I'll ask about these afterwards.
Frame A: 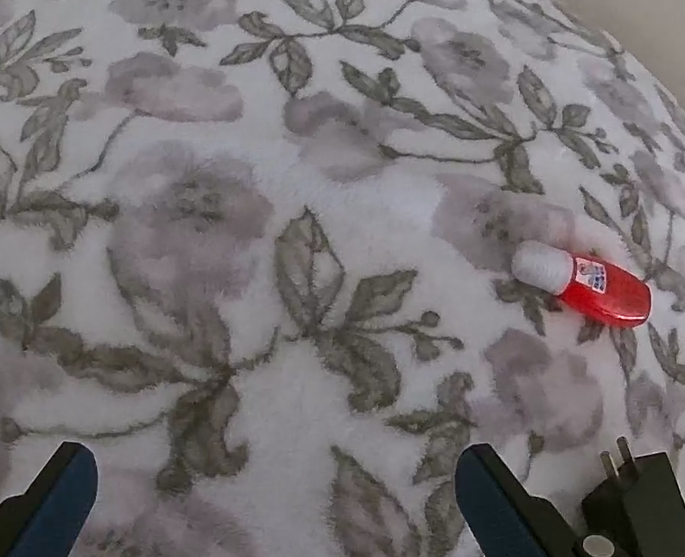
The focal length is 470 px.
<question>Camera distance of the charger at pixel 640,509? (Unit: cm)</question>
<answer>14.1 cm</answer>
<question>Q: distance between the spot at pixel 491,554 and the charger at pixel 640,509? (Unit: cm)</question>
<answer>10.3 cm</answer>
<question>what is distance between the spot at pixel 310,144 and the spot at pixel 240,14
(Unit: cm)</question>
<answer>10.1 cm</answer>
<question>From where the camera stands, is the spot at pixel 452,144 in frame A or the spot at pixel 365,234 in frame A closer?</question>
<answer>The spot at pixel 365,234 in frame A</answer>
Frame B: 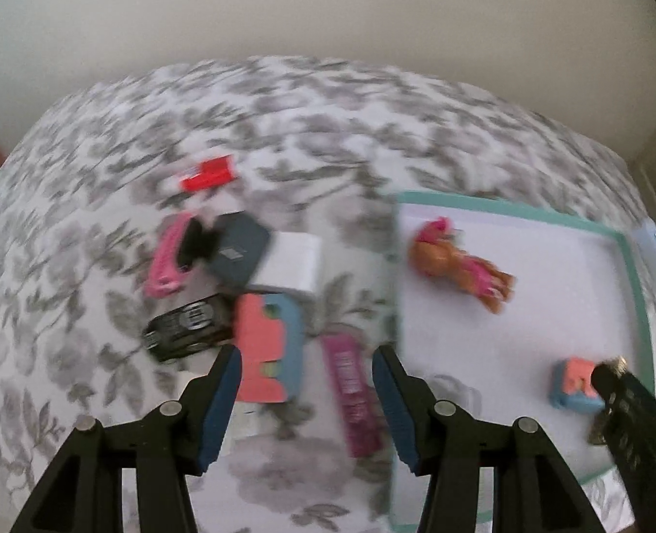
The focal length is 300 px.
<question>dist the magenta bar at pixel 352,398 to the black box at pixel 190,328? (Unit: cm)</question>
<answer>11.0 cm</answer>
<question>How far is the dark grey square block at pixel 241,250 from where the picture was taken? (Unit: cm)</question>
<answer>17.7 cm</answer>
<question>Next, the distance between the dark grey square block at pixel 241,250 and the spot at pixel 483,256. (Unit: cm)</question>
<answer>18.3 cm</answer>
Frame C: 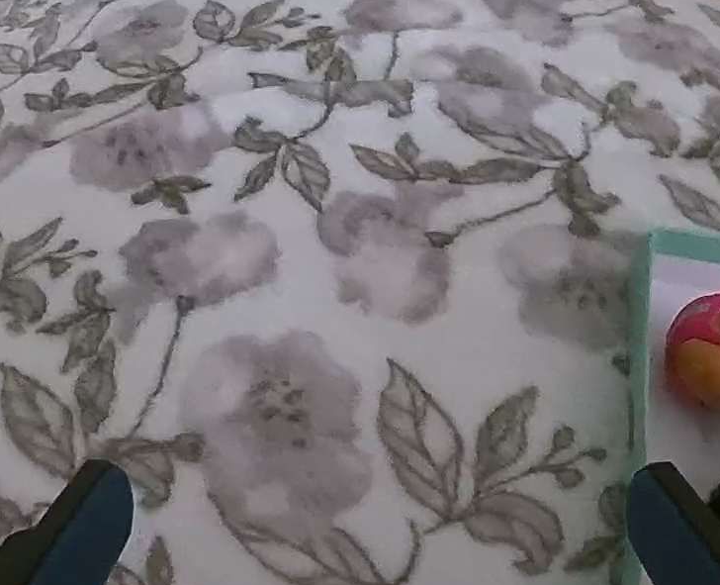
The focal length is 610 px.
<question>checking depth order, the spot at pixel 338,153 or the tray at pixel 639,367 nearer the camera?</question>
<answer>The tray at pixel 639,367</answer>
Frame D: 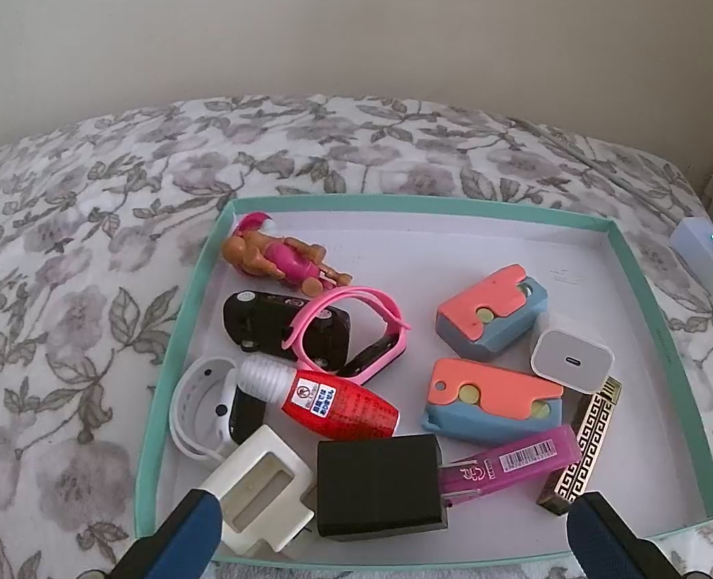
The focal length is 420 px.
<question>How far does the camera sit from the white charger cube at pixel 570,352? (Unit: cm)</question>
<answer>18.5 cm</answer>
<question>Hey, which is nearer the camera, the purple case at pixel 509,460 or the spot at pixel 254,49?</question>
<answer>The purple case at pixel 509,460</answer>
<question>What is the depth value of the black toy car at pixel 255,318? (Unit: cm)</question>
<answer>22.0 cm</answer>
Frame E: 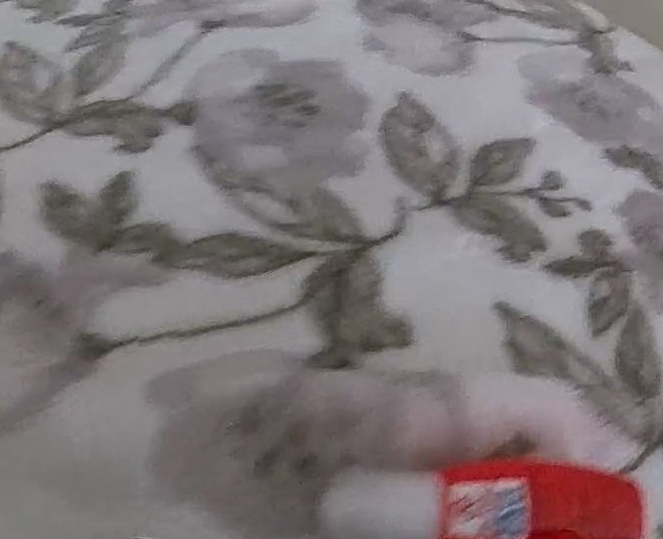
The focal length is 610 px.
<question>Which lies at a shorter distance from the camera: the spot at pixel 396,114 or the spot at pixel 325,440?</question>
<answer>The spot at pixel 325,440</answer>
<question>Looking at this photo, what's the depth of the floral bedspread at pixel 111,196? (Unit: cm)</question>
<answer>17.3 cm</answer>
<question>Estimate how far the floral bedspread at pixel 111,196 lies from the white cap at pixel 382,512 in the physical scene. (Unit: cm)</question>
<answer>11.8 cm</answer>
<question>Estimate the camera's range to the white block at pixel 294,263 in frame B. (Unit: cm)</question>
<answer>19.0 cm</answer>
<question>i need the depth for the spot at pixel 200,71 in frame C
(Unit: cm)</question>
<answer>30.2 cm</answer>
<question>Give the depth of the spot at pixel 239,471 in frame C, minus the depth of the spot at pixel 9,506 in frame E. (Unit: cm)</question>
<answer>7.2 cm</answer>
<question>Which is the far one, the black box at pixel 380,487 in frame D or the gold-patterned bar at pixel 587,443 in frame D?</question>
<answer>The gold-patterned bar</answer>
